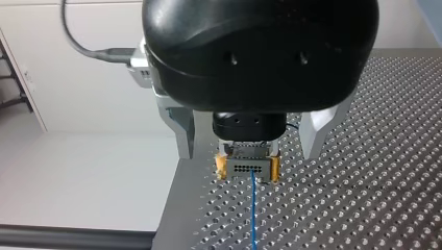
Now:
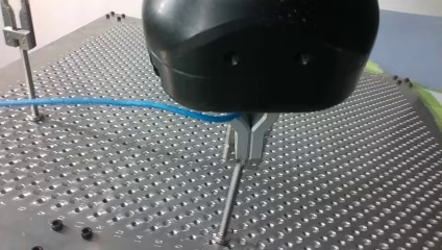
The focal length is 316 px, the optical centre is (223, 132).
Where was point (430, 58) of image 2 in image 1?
out of view
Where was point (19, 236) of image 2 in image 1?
out of view
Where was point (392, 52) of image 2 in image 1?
out of view
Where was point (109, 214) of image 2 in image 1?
out of view
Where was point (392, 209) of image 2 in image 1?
out of view
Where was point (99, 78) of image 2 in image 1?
hidden
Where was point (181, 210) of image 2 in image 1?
out of view
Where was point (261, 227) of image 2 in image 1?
out of view
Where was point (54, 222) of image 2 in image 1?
out of view
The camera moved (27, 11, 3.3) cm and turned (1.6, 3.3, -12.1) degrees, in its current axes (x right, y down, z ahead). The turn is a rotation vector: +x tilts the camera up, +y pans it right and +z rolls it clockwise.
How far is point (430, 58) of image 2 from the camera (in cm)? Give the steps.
In image 1: out of view, so can't triangulate
Estimated depth: about 97.2 cm
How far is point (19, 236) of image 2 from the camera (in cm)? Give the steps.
In image 1: out of view, so can't triangulate
Estimated depth: about 29.1 cm
